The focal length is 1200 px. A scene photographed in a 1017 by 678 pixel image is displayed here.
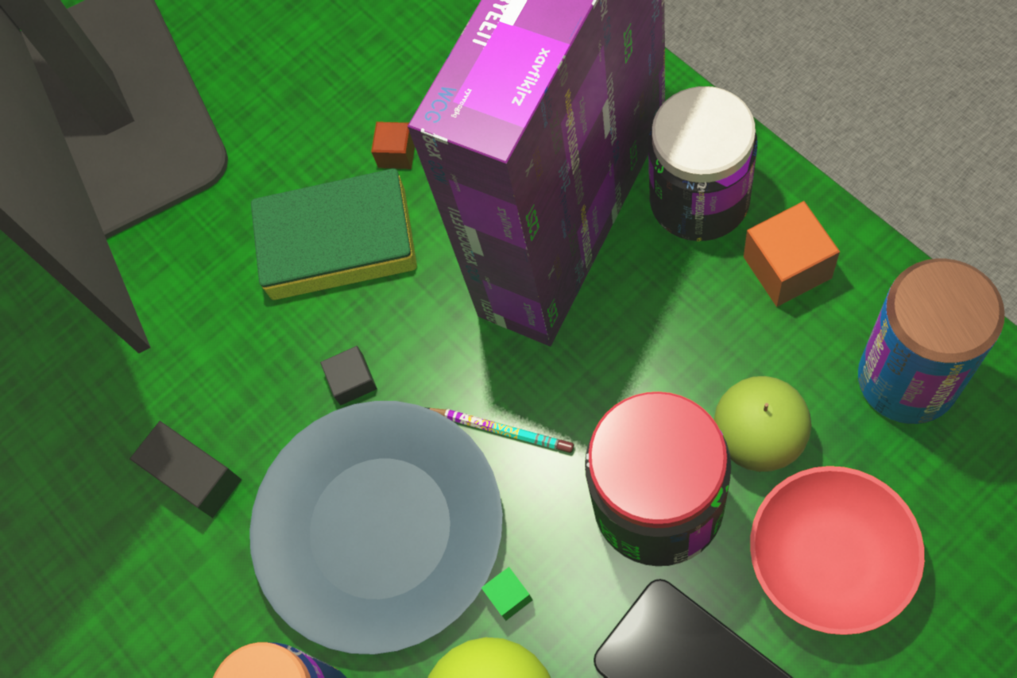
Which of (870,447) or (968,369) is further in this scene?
(870,447)

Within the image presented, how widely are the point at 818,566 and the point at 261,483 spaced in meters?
0.371

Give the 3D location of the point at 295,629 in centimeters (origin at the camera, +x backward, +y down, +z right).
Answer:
(-77.5, 18.7, -13.8)

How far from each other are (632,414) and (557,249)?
4.91 inches

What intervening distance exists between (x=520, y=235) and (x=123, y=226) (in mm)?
380

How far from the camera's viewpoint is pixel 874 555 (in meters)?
0.762

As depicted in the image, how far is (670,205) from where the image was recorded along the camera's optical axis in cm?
82.3

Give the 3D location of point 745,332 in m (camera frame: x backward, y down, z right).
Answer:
(-0.833, -0.005, 0.164)

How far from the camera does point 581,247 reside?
817 millimetres

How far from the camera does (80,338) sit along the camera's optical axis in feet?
2.935

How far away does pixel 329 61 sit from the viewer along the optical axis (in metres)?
0.962

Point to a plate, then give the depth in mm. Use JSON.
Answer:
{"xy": [376, 527], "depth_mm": 808}

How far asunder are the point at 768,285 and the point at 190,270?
42.6 centimetres

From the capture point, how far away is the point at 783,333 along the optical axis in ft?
2.720

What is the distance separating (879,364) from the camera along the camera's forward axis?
2.438 feet

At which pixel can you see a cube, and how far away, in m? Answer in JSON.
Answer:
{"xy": [507, 593], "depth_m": 0.763}

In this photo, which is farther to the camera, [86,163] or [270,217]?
[86,163]

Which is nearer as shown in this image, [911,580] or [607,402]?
[911,580]

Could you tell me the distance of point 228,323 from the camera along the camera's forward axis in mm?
884
